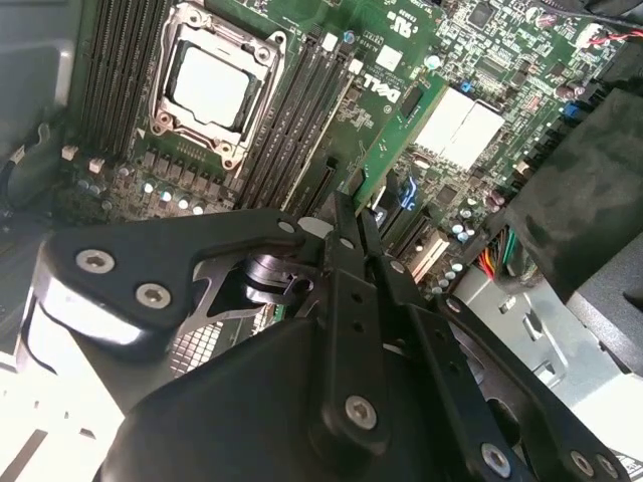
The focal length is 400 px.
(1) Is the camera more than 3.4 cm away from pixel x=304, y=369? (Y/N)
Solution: Y
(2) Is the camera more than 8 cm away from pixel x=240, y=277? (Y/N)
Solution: Y
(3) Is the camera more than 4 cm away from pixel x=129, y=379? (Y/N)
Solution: Y
